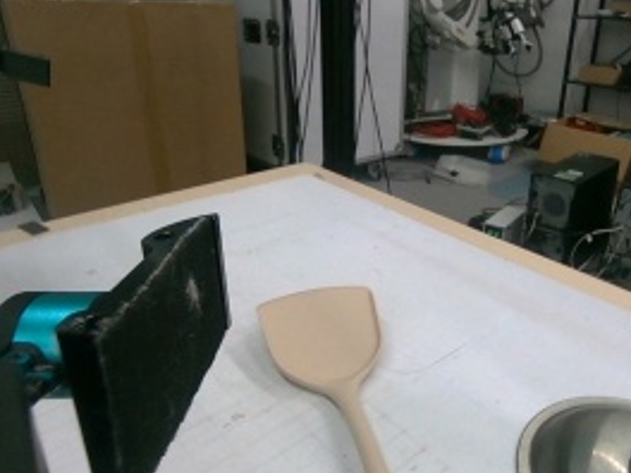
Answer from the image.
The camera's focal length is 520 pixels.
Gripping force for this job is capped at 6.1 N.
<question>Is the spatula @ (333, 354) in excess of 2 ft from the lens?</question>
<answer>No</answer>
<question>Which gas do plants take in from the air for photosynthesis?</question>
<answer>Carbon dioxide</answer>
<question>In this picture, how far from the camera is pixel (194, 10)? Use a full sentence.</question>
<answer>Pixel (194, 10) sits 6.3 ft from the camera.</answer>
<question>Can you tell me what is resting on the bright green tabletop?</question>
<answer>The tabletop is actually white, and a beige spatula and a metal bowl are on it.</answer>
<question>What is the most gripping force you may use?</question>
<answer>You set my gripping force limit at 6.1 N.</answer>
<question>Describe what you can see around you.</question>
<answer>A beige spatula and part of a shiny metal bowl are on a white table with a pale wooden border, and a black gripper part shows at the left. Behind the table are a large cardboard panel or box, hanging cables, a black box-shaped device and other workshop equipment.</answer>
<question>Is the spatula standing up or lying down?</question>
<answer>Lying down</answer>
